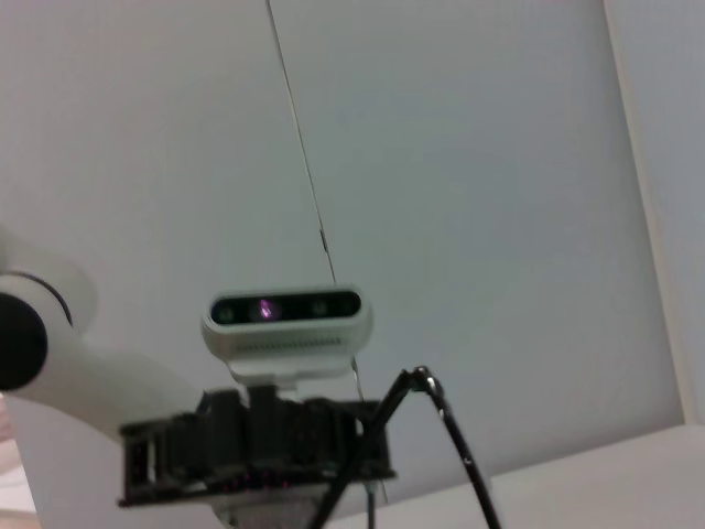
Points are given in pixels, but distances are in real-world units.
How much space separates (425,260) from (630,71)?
0.346m

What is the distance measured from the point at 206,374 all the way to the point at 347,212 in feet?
0.811

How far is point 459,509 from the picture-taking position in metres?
0.731

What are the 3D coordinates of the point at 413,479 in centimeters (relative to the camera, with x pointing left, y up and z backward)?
(-6.4, -25.6, -80.2)

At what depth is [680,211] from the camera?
79.6cm

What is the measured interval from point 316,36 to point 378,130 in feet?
0.415

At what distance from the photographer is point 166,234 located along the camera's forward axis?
0.747 m

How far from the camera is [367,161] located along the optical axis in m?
0.789

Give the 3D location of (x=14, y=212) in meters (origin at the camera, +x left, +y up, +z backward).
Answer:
(0.366, 0.058, -0.715)

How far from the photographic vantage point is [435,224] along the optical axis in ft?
2.655

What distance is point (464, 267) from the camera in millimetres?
819

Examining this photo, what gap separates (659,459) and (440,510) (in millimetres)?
257

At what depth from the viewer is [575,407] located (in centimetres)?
85.0

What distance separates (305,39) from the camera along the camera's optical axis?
766 mm

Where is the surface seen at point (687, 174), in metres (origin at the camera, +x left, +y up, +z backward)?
(-0.375, 0.105, -0.770)

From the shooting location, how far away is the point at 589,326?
2.803 ft

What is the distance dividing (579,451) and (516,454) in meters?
0.082

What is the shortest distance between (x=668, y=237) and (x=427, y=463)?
15.92 inches
